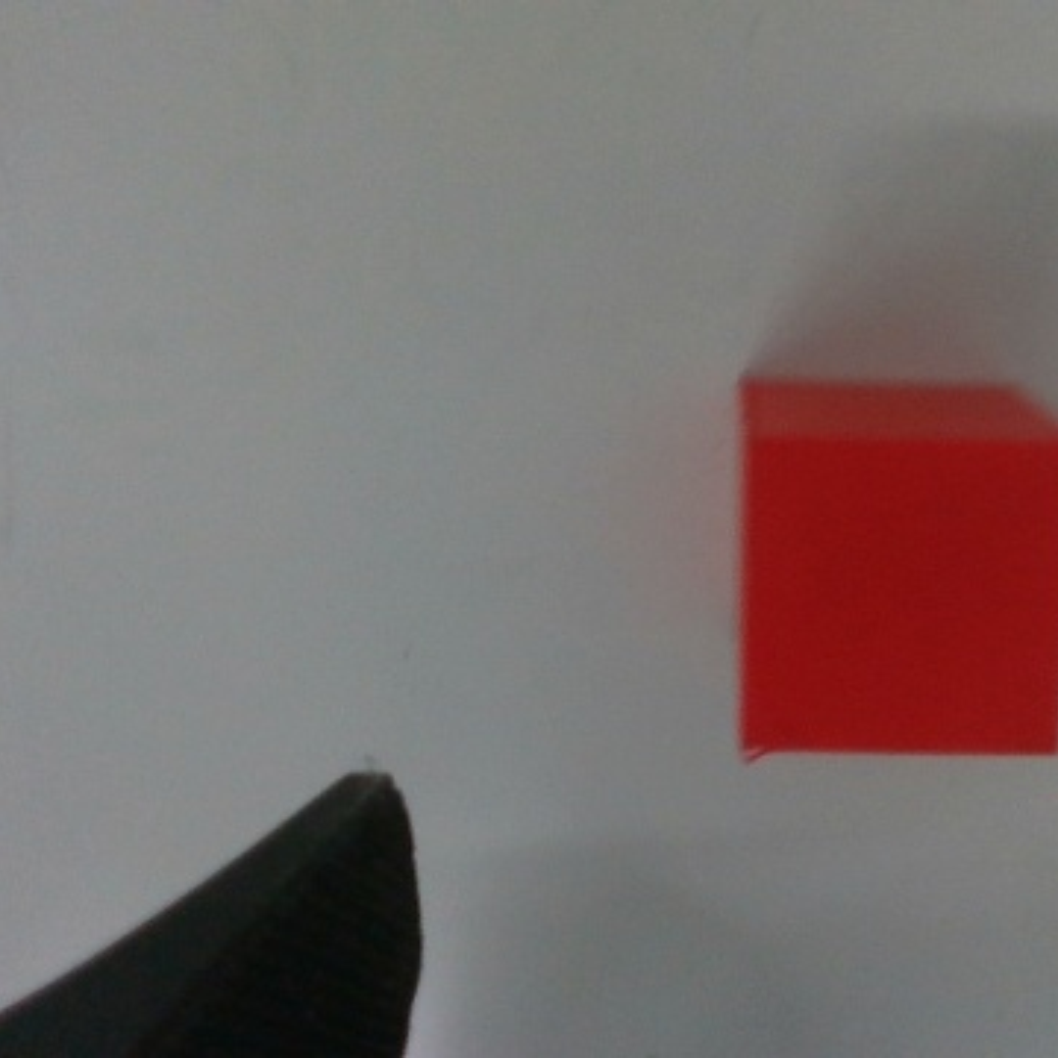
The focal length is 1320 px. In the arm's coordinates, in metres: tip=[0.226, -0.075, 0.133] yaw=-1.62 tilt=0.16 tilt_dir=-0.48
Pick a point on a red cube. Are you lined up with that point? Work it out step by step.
Red cube: at (906, 568)
Where the gripper would land: (758, 660)
Gap right in the image: about 0.020 m
Gap up in the image: about 0.014 m
Image right, in the arm's axes = (cos(yaw), sin(yaw)) = (cos(-1.62), sin(-1.62)) = (-0.049, -0.999)
Image up, in the arm's axes = (-sin(yaw), cos(yaw)) = (0.999, -0.049)
Move = gap right * image right + gap up * image up = 0.020 * (-0.049, -0.999) + 0.014 * (0.999, -0.049) = (0.013, -0.021) m
New position = tip + move = (0.226, -0.075) + (0.013, -0.021) = (0.239, -0.096) m
Length of the move = sqrt(0.013^2 + (-0.021)^2) = 0.025 m
Lined up (within 0.02 m)? 0.025 >= 0.02, so no
